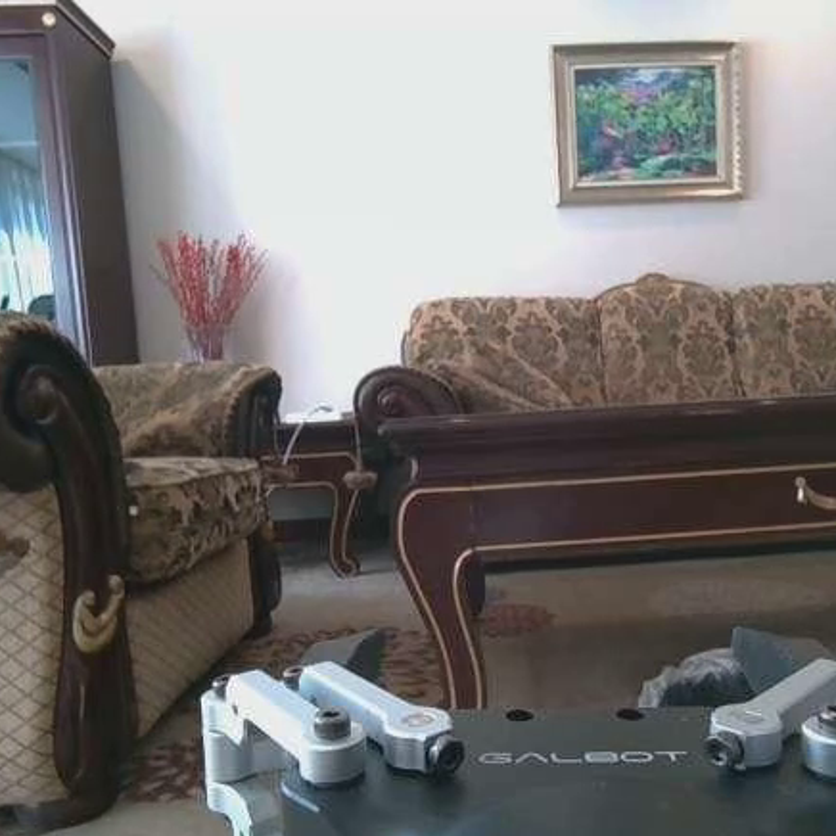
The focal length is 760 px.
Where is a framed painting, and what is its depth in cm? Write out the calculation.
Location: (650, 114)
Opposite edges: (557, 125), (740, 119)
Apparent span = sqrt((740 - 557)^2 + (125 - 119)^2) = 183 px
Real span: about 77.4 cm
Distance from the camera = focal length * real span / apparent span = 760 * 77.4 / 183 = 321.4 cm
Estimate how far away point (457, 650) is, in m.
1.14
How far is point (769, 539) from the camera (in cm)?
114.9
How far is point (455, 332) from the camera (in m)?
2.87
